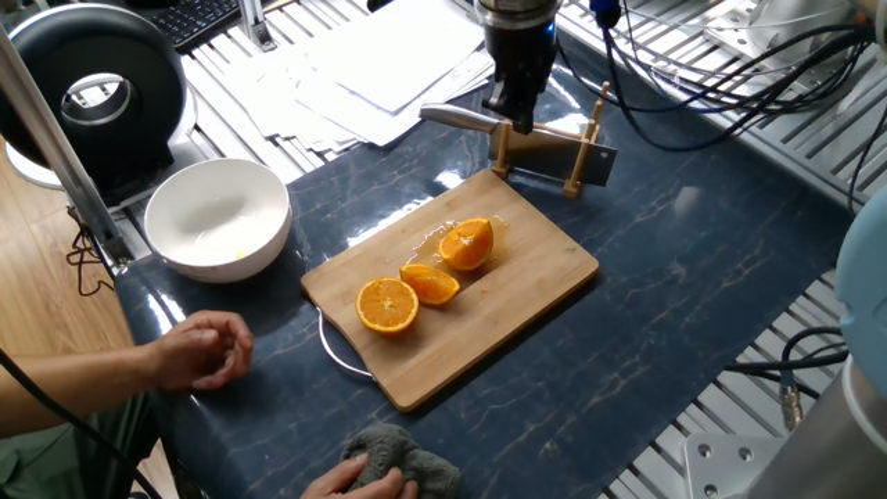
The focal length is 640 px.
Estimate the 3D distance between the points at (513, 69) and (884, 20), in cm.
36.7
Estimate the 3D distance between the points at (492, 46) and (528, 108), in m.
0.105
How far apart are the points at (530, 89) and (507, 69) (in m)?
0.052
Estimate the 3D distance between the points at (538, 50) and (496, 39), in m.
0.045
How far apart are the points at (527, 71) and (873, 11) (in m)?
0.365
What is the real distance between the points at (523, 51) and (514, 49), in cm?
0.9
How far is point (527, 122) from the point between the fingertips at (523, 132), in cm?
2.8
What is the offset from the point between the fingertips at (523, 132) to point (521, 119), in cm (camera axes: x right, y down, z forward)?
-0.6, -0.9, -3.3
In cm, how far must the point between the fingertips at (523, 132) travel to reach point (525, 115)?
4.3
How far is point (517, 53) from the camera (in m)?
0.663
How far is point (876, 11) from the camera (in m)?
0.374
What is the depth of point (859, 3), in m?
0.382
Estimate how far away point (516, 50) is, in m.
0.661
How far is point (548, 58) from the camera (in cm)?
74.3
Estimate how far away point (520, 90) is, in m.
0.720
